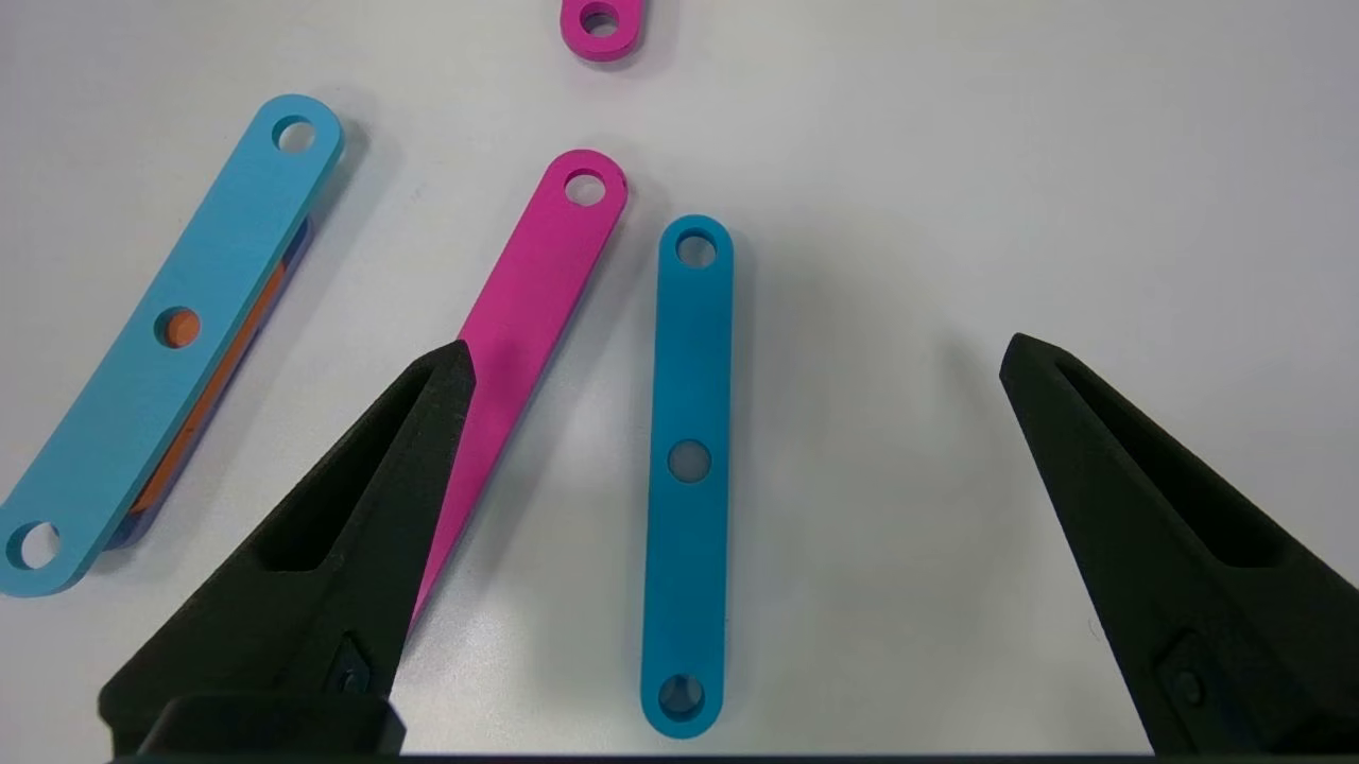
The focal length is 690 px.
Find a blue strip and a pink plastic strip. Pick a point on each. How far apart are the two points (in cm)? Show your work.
Blue strip: pixel (691, 399), depth ≈ 16.0 cm
Pink plastic strip: pixel (597, 49), depth ≈ 17.0 cm
Difference across the image ≈ 8.9 cm
Depth difference = 17.0 - 16.0 = 1.0 cm
Distance = sqrt(difference across the image^2 + depth difference^2) = sqrt(8.9^2 + 1.0^2) = 9.0 cm
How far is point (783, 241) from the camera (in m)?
0.18
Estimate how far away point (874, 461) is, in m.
0.17
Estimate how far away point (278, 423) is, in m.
0.16
